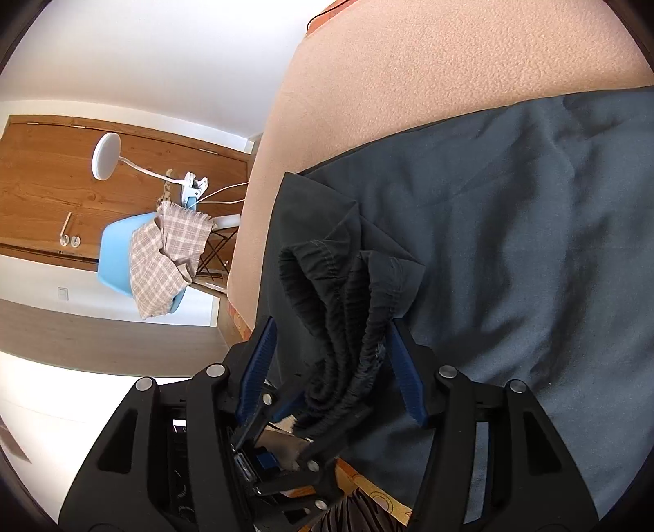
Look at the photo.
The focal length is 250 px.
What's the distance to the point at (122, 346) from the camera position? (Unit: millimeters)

Roughly 1060 mm

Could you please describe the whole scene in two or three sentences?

A black gripper with blue pads is positioned at a bunched part of a dark grey cloth lying on a peach-coloured, soft-looking surface. In the background, which appears turned on its side, there is a light blue chair with a checked cloth draped over it, a white lamp and a wooden door. The walls are white.

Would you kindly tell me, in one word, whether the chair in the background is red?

No

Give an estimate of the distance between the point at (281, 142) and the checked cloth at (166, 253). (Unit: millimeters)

Roughly 482 mm

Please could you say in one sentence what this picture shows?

The picture shows a black gripper with blue pads at a bunched section of dark grey fabric on a peach-coloured surface, with a room visible sideways behind it.

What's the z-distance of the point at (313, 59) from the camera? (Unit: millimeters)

Roughly 298 mm

